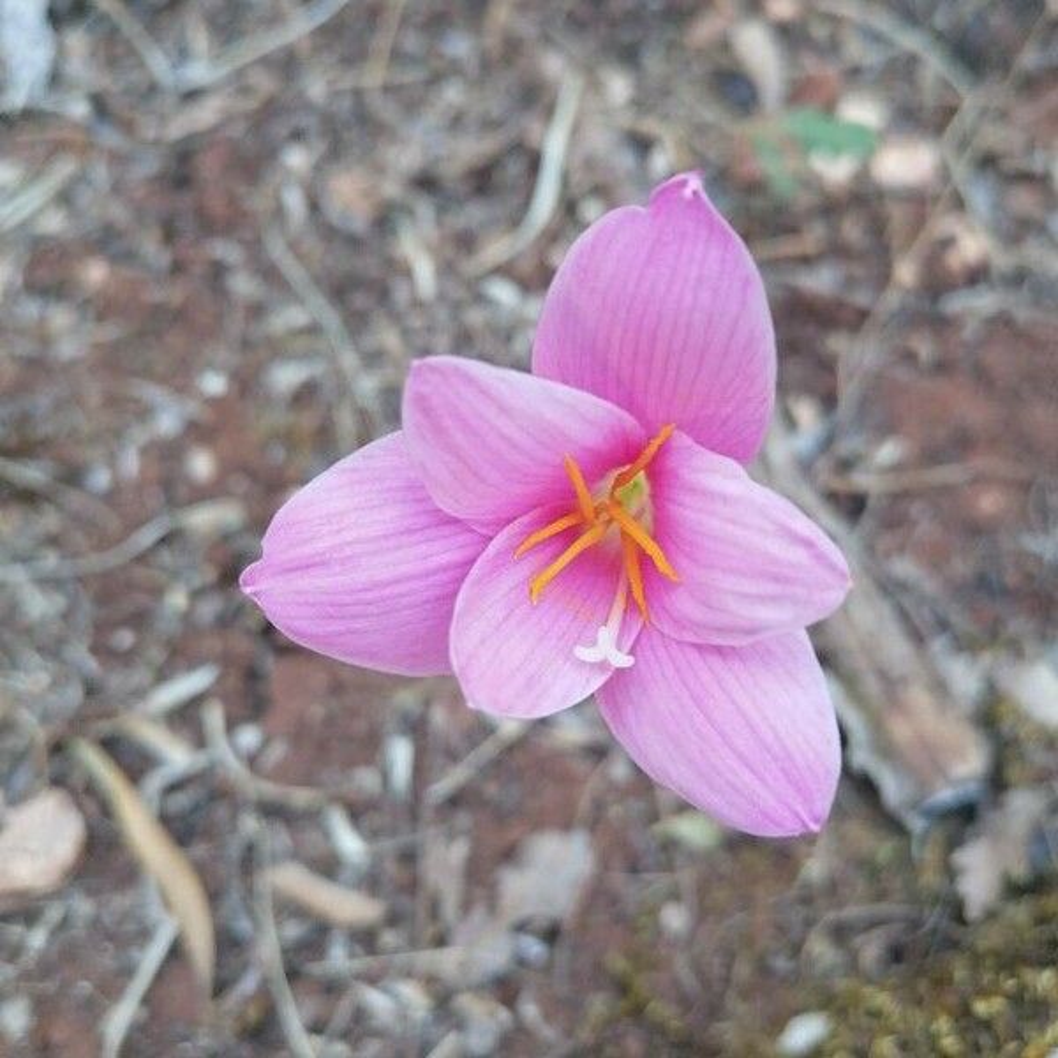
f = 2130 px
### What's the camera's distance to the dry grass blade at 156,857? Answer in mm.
276

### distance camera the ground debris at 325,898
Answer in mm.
276

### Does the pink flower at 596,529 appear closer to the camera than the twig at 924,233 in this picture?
Yes.

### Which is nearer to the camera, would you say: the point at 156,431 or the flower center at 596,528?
flower center at 596,528

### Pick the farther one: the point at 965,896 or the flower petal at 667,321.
point at 965,896

